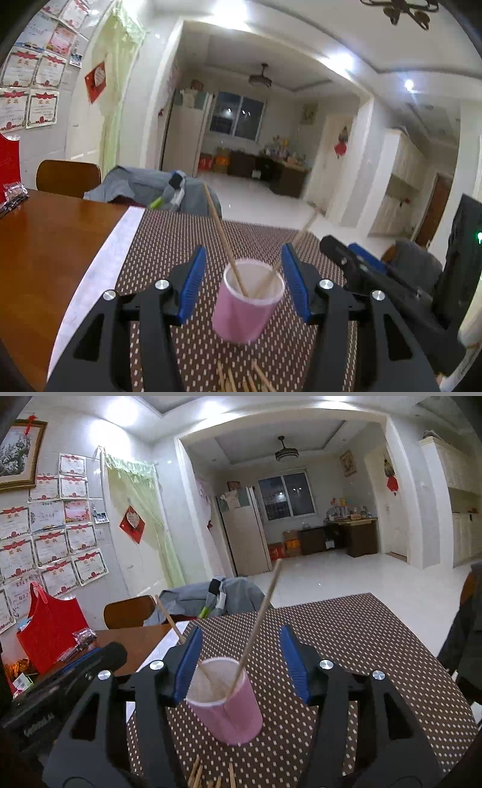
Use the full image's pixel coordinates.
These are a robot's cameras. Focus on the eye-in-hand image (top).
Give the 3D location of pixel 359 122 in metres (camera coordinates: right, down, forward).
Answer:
(2.062, -1.392, 2.602)

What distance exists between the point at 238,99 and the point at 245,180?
2263mm

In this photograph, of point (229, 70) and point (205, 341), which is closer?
point (205, 341)

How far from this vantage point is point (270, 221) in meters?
2.64

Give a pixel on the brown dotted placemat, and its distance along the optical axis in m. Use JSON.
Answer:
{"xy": [169, 241], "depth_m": 0.423}

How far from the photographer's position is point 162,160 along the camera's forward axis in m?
3.52

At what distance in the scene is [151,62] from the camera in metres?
1.56

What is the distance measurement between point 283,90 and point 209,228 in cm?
501.3

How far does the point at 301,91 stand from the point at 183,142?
3.13 m

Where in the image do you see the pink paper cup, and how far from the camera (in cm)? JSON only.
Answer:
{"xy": [246, 313], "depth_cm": 19.1}

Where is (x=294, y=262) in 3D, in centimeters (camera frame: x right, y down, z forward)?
(2.9, 3.4, 9.8)

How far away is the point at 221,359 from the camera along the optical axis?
0.19 meters

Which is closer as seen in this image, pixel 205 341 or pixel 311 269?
pixel 311 269

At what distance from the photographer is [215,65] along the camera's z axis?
11.558ft

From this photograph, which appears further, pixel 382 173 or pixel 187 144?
pixel 187 144

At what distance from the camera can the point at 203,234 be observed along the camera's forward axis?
1.649ft

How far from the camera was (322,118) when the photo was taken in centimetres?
375.2

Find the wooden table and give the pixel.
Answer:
[45, 241]

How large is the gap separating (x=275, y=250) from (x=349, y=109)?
375.9 cm

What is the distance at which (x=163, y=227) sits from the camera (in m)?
0.48
